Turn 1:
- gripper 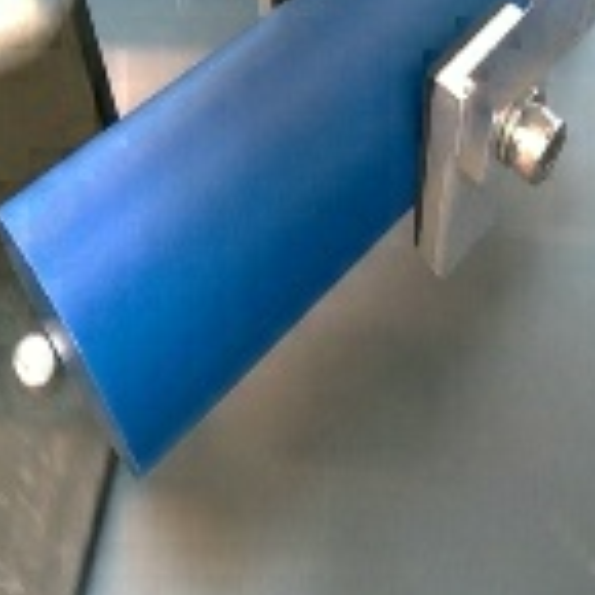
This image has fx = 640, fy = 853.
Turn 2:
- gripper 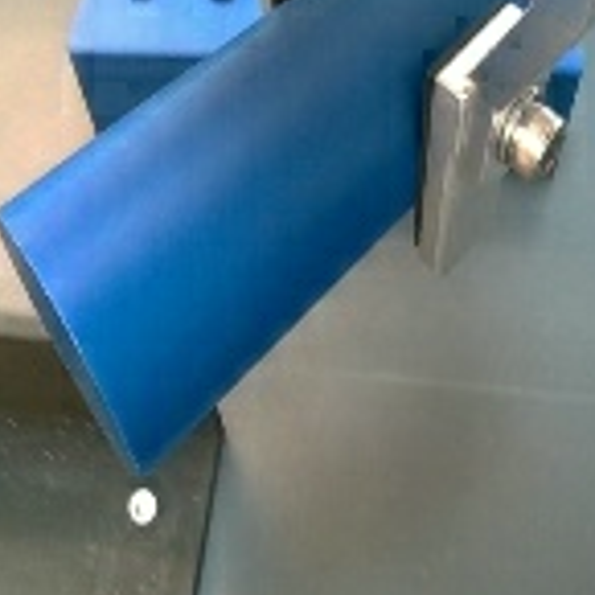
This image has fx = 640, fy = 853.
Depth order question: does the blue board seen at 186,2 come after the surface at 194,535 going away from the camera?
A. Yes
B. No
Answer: A.
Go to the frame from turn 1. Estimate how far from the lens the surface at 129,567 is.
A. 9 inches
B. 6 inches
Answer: B.
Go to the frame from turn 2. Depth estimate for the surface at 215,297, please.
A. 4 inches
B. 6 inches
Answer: A.
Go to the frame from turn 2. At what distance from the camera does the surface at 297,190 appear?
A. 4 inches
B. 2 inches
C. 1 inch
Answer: A.
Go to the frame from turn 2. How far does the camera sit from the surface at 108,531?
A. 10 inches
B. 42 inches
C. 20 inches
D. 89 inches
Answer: A.
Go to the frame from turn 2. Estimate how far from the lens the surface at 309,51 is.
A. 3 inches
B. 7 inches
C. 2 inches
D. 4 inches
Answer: D.
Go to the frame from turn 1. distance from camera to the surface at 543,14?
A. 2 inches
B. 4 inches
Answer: B.
